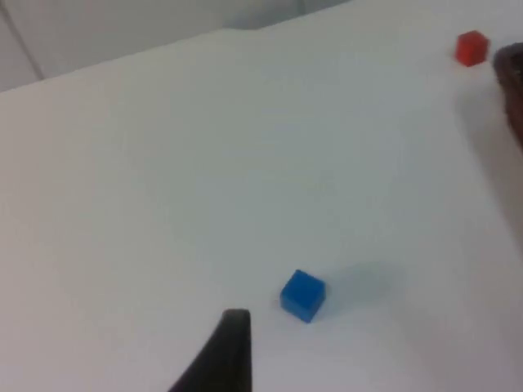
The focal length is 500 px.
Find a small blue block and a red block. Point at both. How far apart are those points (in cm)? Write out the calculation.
Small blue block: pixel (303, 294), depth ~ 42.0 cm
Red block: pixel (471, 47), depth ~ 61.4 cm
Offset in the image plane ~ 34.5 cm
Depth offset = 61.4 - 42.0 = 19.4 cm
Distance = sqrt(offset in the image plane**2 + depth offset**2) = sqrt(34.5**2 + 19.4**2) = 39.6 cm
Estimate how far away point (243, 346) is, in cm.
9.0
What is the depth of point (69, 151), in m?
0.603
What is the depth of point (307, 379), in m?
0.401
